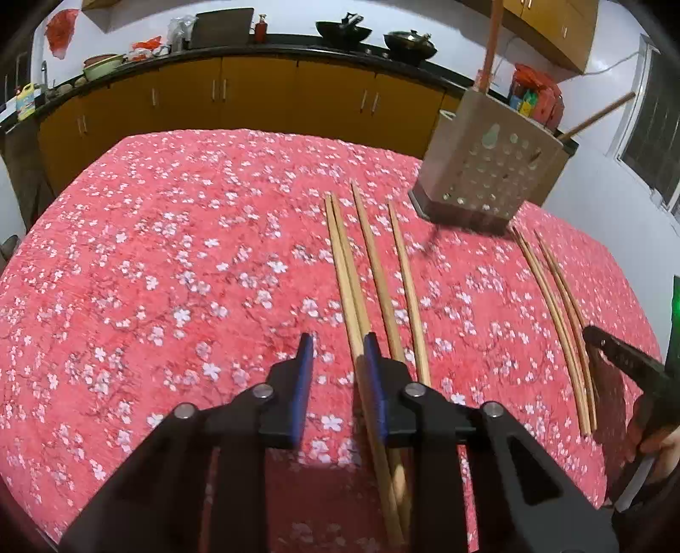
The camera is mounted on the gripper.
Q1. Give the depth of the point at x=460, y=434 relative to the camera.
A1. around 0.061 metres

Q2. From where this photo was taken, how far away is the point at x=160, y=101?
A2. around 0.913 metres

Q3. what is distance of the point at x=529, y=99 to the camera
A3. around 1.236 metres

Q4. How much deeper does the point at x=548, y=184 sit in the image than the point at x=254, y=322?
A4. around 1.265 metres

